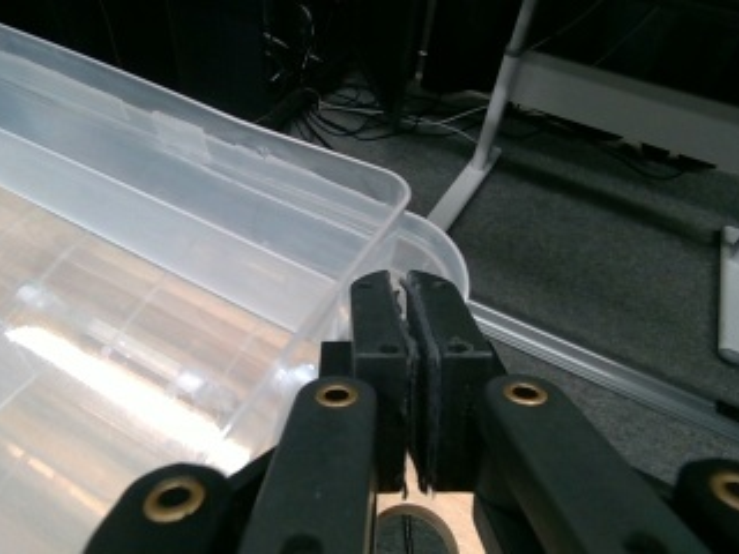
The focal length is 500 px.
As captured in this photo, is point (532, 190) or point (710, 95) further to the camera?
point (532, 190)

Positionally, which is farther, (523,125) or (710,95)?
(523,125)

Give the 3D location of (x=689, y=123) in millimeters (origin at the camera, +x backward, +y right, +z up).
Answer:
(-1253, 791, 381)

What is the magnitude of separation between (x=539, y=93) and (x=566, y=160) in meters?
0.39

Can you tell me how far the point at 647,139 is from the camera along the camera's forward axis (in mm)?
1327

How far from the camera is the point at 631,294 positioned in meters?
1.30

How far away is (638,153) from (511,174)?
0.48m

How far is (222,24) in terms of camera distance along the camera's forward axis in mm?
1339

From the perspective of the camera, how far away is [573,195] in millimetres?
1560

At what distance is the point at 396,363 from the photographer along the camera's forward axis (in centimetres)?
8.4

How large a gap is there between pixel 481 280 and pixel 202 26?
1019 millimetres

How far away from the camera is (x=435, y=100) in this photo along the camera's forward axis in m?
1.86

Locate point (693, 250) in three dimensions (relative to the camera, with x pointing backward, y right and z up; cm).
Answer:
(-143.8, 91.9, 7.6)

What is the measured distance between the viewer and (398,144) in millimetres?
1675

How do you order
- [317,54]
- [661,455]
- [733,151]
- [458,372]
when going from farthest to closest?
[317,54]
[733,151]
[661,455]
[458,372]

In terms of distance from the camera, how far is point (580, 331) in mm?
1211

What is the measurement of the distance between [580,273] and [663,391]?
35.7 cm
